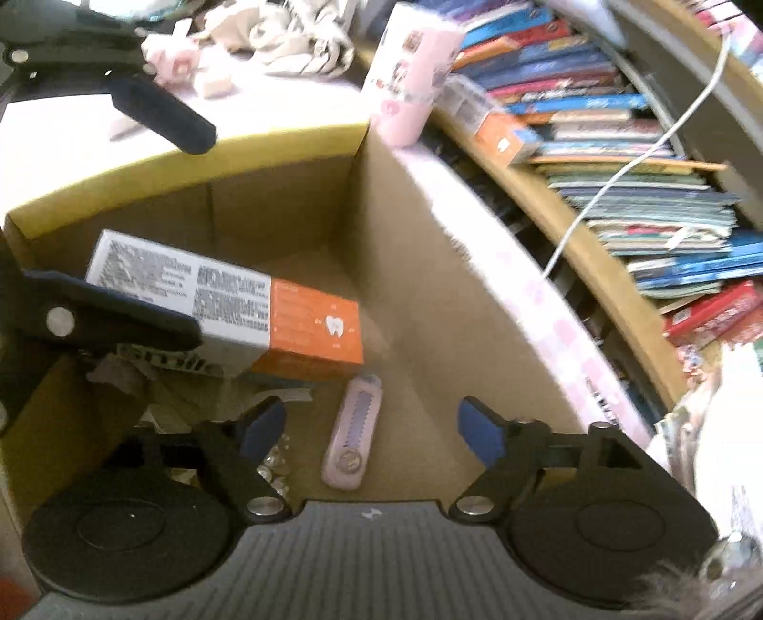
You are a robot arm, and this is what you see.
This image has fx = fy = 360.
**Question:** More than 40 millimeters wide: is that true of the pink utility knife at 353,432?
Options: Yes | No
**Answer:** No

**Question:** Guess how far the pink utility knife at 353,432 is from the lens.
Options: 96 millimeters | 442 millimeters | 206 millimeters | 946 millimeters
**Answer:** 206 millimeters

